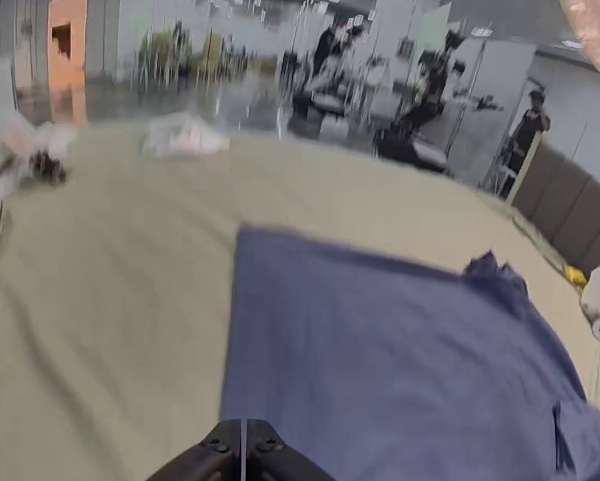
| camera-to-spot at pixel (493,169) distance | 2.6 metres |
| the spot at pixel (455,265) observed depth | 0.6 metres |
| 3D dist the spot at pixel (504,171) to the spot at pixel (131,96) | 5.1 metres |
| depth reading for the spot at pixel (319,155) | 0.9 metres |
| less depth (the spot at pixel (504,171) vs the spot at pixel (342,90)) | the spot at pixel (504,171) |
